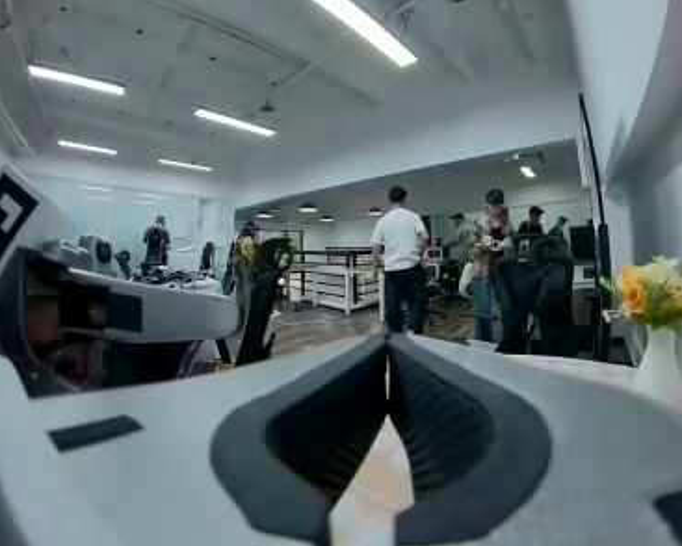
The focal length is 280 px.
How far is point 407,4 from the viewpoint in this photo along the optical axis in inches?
58.33

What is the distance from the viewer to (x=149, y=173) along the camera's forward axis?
16.305 feet

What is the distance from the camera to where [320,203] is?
5127mm

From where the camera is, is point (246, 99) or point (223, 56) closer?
point (223, 56)

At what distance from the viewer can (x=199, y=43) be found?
256.3cm

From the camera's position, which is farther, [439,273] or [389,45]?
[439,273]

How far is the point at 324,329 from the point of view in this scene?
396.7 centimetres

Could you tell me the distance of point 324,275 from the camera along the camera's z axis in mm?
4980

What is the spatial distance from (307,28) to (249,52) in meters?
0.997

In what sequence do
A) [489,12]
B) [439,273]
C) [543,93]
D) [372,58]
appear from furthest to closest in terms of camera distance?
1. [439,273]
2. [372,58]
3. [543,93]
4. [489,12]

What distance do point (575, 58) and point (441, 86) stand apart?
5.543ft

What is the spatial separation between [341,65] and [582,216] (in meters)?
4.588

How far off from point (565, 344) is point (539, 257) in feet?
2.255

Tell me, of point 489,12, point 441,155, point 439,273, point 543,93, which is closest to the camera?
point 489,12

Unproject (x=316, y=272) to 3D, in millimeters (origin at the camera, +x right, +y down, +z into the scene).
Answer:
(-427, -11, 5056)

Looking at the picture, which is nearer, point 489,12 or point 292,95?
point 489,12

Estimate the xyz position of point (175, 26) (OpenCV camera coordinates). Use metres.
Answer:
(-2.044, -2.601, 2.226)

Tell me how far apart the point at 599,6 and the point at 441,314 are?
3.904 meters

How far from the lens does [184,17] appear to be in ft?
6.491

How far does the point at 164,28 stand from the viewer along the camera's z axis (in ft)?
7.318

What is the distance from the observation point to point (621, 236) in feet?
5.549

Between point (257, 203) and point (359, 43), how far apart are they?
379.8cm

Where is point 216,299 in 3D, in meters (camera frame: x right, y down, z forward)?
(-0.073, 0.018, 0.167)
